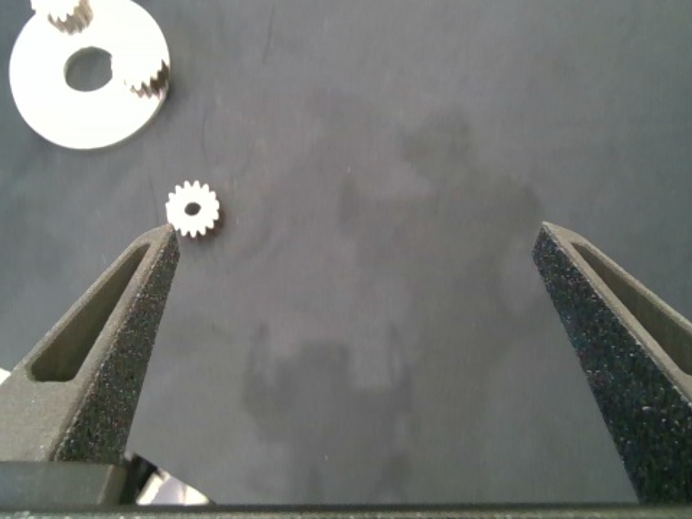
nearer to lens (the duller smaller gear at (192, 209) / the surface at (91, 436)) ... surface at (91, 436)
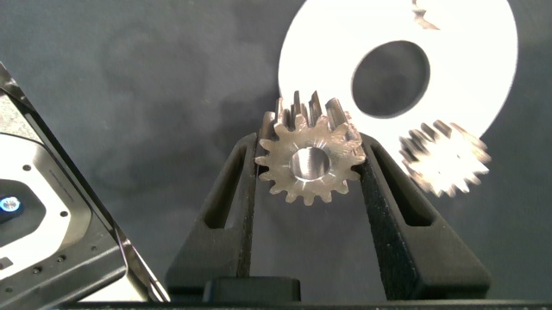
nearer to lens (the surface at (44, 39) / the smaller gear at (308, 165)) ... smaller gear at (308, 165)
